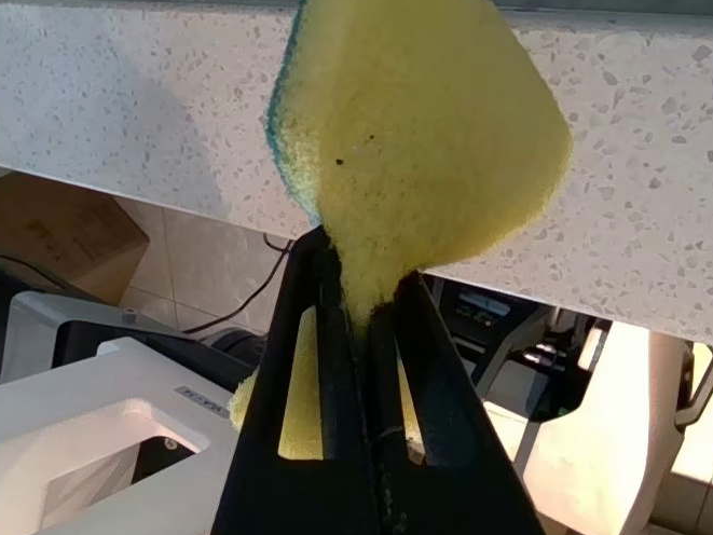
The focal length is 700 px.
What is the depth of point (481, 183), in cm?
12.8
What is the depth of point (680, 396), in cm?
89.5
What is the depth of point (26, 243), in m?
1.556
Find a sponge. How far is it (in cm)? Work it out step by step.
Position in the image: (416, 129)
Endpoints: (283, 175), (510, 29)
Size in the image = √((510 - 283)² + (175 - 29)²) = 270 px
Physical size ≈ 5.2 cm
Depth = focal length · physical size / size in the image = 700 · 5.2 / 270 = 13.5 cm
